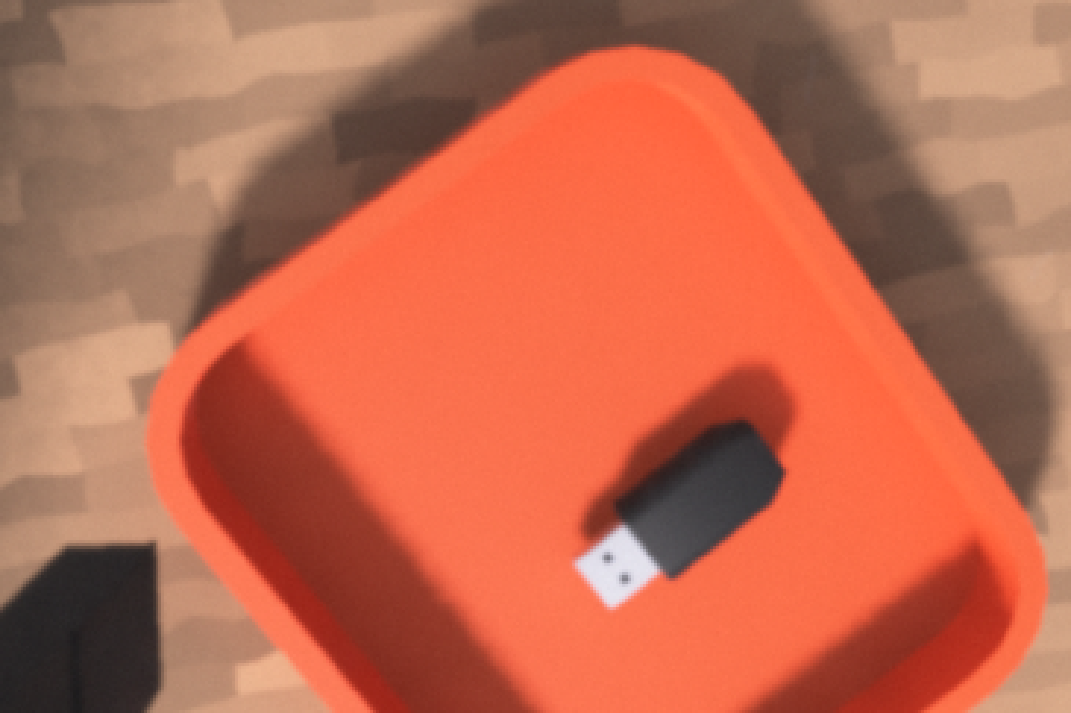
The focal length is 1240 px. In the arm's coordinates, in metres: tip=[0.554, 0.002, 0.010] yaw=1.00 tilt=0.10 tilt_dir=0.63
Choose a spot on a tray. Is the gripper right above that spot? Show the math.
Tray: at (547, 400)
Spot straight below the gripper: (534, 356)
Offset right in the picture ≈ 0.003 m
Offset up in the picture ≈ -0.009 m
Picture right, in the arm's axes = (cos(yaw), sin(yaw)) = (cos(1.00), sin(1.00)) = (0.540, 0.841)
Picture up, in the arm's axes = (-sin(yaw), cos(yaw)) = (-0.841, 0.540)
Move = offset right × picture right + offset up × picture up = 0.003 × (0.540, 0.841) + (-0.009) × (-0.841, 0.540) = (0.009, -0.002) m
Goal = tip + move = (0.554, 0.002) + (0.009, -0.002) = (0.563, 0.000) m
Distance to move = √(0.009² + (-0.002)²) = 0.009 m
Lined up (within 0.02 m)? 0.009 < 0.02, so yes
